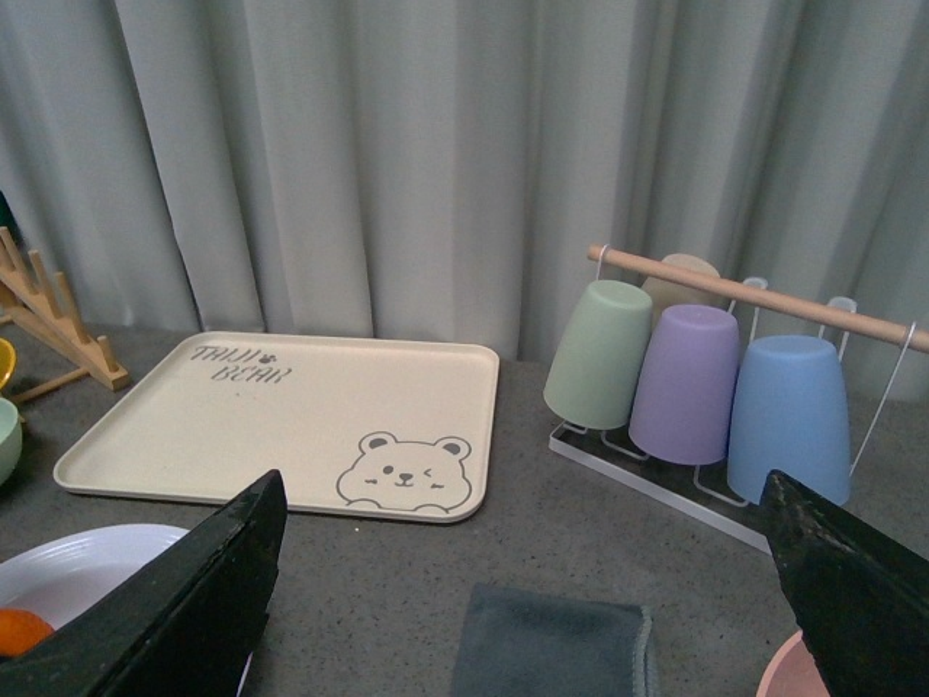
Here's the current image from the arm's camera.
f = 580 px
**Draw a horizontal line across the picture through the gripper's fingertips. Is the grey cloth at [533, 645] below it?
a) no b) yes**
b) yes

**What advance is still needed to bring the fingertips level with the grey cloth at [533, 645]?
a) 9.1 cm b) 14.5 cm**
b) 14.5 cm

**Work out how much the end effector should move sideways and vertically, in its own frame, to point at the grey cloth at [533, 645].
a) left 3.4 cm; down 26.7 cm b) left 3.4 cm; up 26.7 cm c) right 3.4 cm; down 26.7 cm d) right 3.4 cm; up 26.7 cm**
c) right 3.4 cm; down 26.7 cm

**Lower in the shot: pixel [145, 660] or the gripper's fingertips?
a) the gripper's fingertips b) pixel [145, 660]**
b) pixel [145, 660]

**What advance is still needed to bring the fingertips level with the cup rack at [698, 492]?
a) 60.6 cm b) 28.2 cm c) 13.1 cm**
b) 28.2 cm

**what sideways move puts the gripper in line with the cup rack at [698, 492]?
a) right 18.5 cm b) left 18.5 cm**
a) right 18.5 cm

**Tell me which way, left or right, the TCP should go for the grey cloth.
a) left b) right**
b) right

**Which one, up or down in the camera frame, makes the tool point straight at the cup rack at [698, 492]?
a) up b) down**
b) down

